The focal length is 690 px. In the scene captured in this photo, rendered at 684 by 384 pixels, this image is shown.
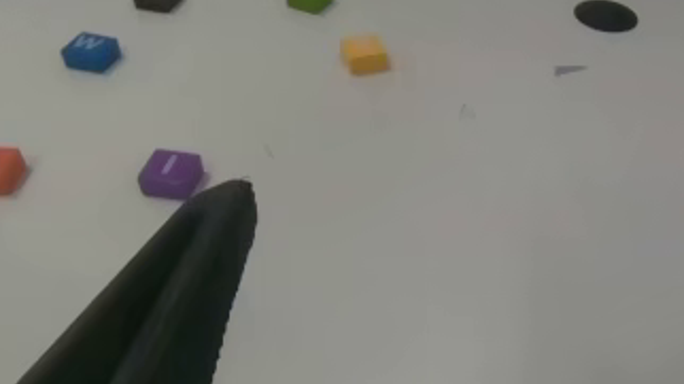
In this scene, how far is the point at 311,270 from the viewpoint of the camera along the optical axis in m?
0.404

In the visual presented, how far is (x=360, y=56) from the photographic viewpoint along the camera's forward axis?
1.784 feet

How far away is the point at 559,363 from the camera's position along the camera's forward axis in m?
0.346

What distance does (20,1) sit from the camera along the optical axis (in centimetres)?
64.8

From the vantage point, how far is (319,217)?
0.436m

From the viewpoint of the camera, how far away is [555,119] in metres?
0.503

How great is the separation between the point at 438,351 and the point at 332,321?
0.060 m

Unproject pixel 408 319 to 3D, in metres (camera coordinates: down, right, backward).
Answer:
(0.070, 0.037, -0.374)

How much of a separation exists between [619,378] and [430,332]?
0.103 meters

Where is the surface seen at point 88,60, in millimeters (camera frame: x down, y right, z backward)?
(-97, -185, -558)

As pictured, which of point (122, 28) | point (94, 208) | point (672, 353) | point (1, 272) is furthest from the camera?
point (122, 28)

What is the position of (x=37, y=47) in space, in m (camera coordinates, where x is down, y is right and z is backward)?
(-0.111, -0.234, -0.592)

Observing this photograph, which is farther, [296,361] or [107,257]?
[107,257]

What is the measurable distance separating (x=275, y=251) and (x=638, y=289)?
0.706 feet

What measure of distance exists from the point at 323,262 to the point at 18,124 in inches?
9.96

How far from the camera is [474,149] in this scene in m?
0.480

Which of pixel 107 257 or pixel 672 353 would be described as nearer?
pixel 672 353

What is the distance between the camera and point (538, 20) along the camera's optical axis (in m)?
0.607

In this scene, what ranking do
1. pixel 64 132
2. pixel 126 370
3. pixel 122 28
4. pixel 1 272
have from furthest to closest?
pixel 122 28, pixel 64 132, pixel 1 272, pixel 126 370

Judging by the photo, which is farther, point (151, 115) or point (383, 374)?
point (151, 115)

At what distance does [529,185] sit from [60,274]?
0.288m

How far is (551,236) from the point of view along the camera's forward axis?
415 mm

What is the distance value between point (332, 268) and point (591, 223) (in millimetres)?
166
